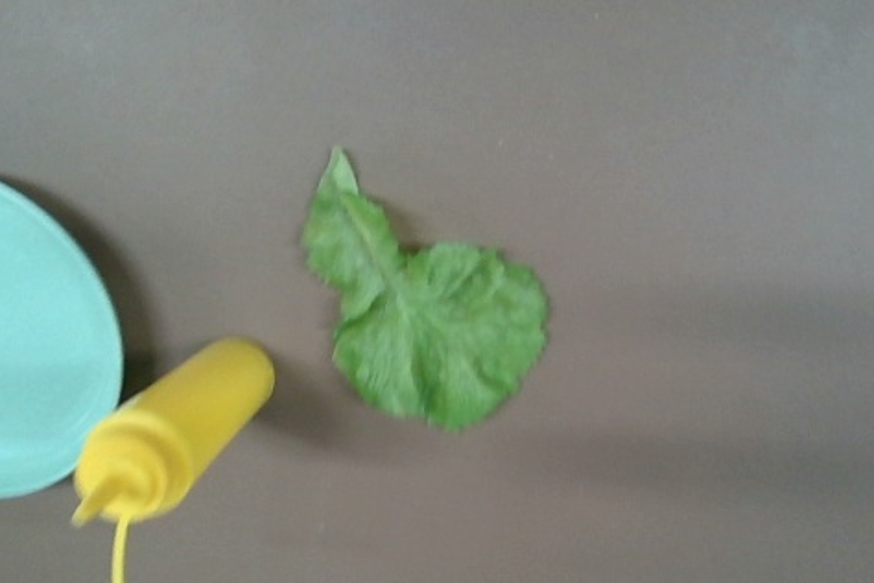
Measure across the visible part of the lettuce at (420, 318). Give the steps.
Real size ≈ 15.0 cm
Opposite edges: (300, 242), (520, 381)
Apparent size = √((520 - 300)² + (381 - 242)²) = 260 px
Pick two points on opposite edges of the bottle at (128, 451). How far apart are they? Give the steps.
Real size ≈ 4.6 cm
Opposite edges: (94, 430), (191, 490)
Apparent size = √((191 - 94)² + (490 - 430)²) = 114 px
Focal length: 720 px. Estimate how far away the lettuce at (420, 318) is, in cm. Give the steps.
Distance from the camera = focal length × real size / apparent size = 720 × 15.0 / 260 = 41.5 cm
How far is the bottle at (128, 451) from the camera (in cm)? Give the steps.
Distance from the camera = focal length × real size / apparent size = 720 × 4.6 / 114 = 29.1 cm
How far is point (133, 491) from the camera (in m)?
0.289
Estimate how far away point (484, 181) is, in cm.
39.2
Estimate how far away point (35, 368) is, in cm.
42.9
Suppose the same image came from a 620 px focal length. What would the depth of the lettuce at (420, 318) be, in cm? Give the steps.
Distance from the camera = focal length × real size / apparent size = 620 × 15.0 / 260 = 35.8 cm
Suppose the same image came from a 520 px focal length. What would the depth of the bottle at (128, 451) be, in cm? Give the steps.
Distance from the camera = focal length × real size / apparent size = 520 × 4.6 / 114 = 21.0 cm
